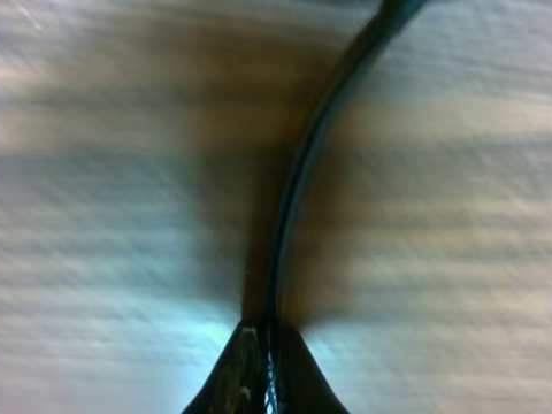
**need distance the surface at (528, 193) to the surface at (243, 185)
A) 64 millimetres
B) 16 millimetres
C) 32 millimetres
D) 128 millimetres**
A) 64 millimetres

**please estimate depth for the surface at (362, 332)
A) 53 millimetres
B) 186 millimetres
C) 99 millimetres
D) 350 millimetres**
C) 99 millimetres

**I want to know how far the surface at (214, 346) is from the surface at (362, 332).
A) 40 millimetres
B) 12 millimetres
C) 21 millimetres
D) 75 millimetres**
A) 40 millimetres

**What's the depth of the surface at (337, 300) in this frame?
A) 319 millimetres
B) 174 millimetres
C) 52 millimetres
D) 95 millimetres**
D) 95 millimetres

